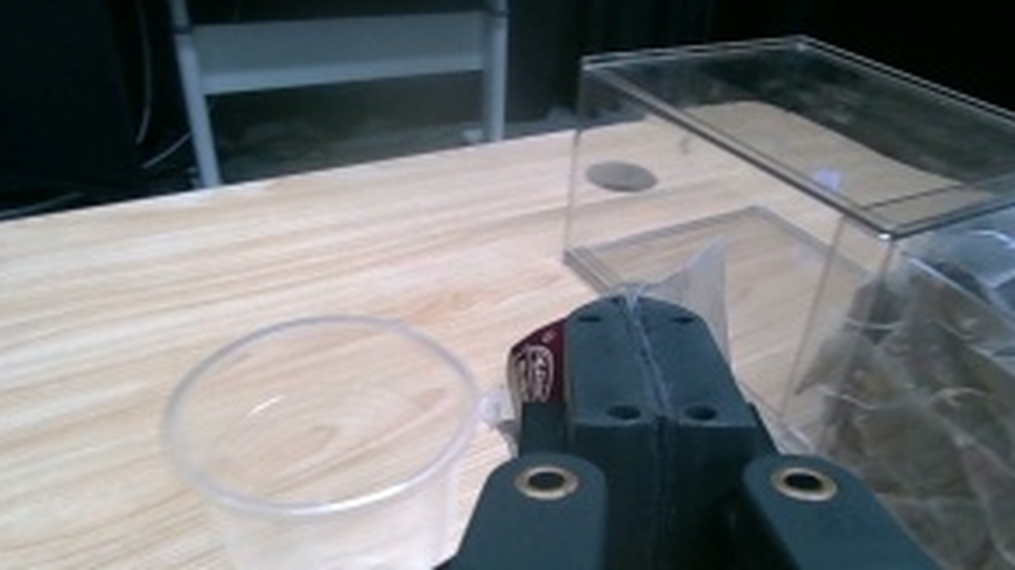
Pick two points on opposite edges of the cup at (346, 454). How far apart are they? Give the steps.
Physical size ≈ 6.4 cm
Edge pixels: (167, 445), (457, 461)
Apparent size = √((457 − 167)² + (461 − 445)²) = 290 px
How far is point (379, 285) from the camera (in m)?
0.387
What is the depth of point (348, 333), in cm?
20.6
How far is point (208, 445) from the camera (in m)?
0.182
